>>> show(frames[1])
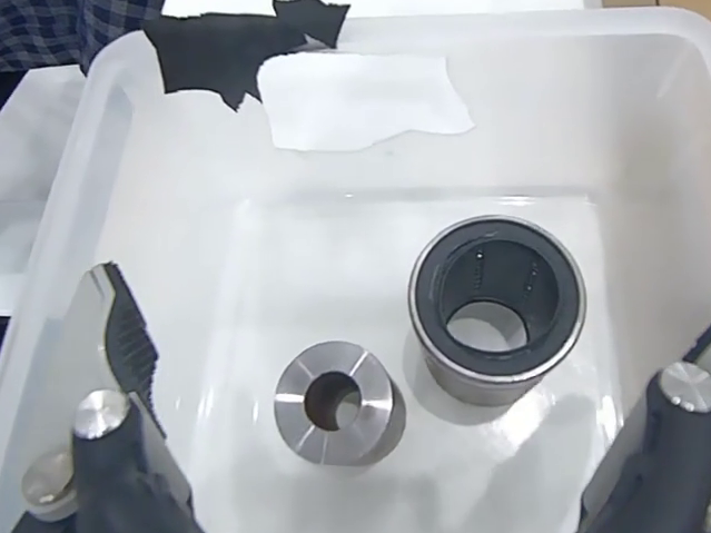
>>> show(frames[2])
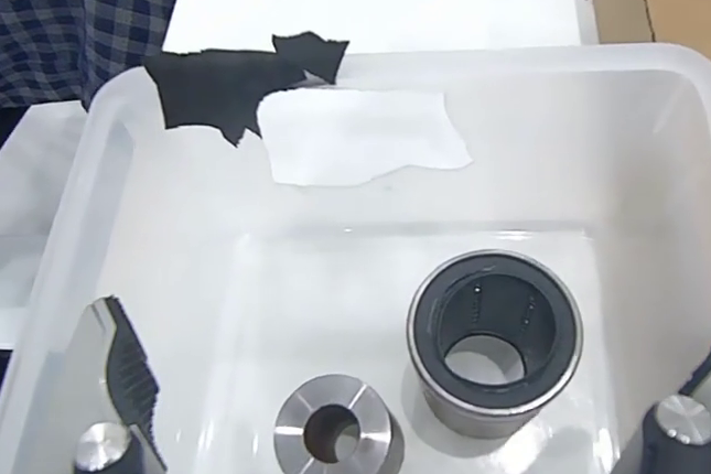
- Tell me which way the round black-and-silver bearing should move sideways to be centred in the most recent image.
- left
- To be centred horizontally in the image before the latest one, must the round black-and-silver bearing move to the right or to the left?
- left
